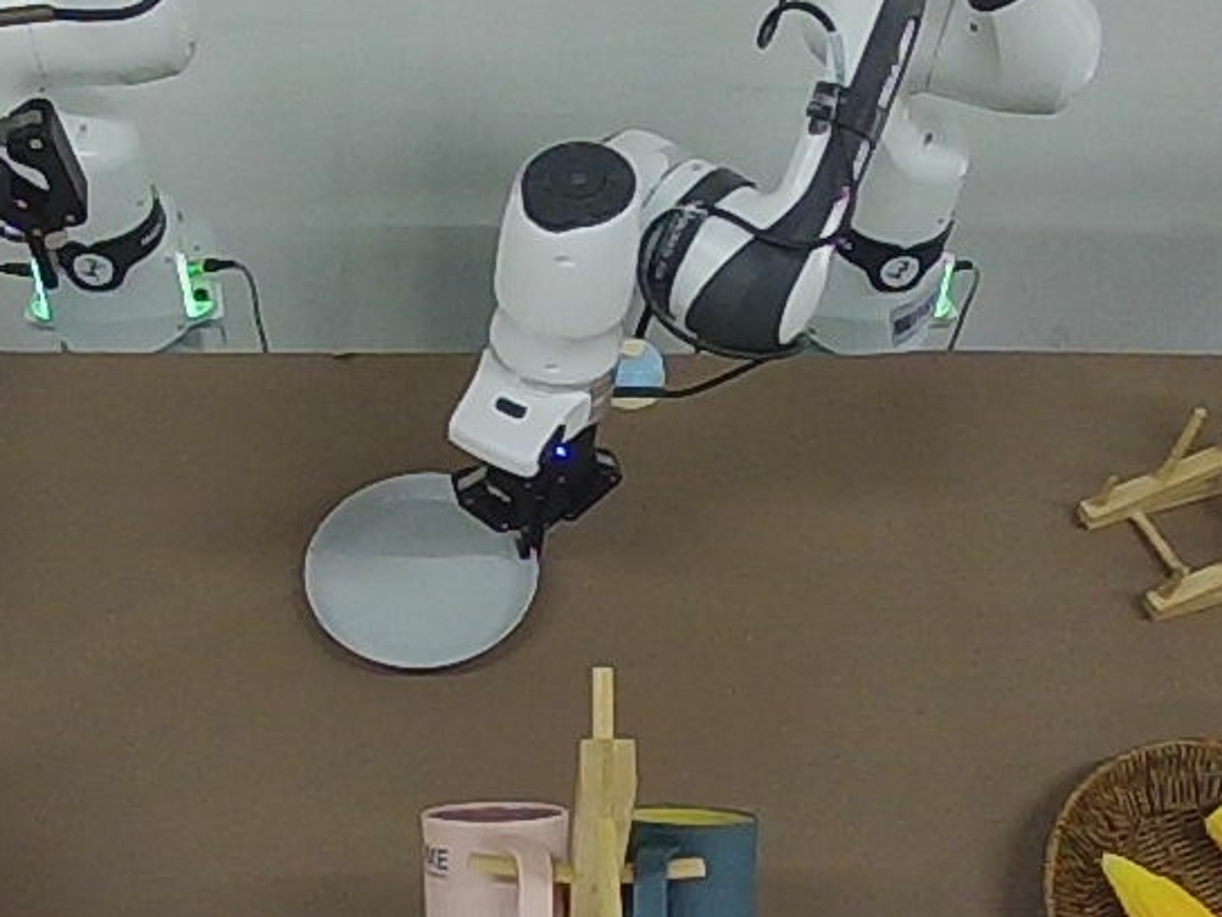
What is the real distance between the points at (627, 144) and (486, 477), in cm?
25.6
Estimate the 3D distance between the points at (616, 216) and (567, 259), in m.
0.038
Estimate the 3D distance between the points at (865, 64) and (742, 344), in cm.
17.9
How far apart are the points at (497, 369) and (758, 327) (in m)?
0.173
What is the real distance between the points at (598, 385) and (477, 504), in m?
0.157
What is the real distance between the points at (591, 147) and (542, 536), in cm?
33.6
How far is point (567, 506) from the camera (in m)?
1.059
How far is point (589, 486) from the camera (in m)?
1.048
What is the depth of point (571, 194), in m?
0.808
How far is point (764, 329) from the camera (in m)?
0.861
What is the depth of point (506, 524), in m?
1.054
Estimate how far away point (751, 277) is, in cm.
84.1
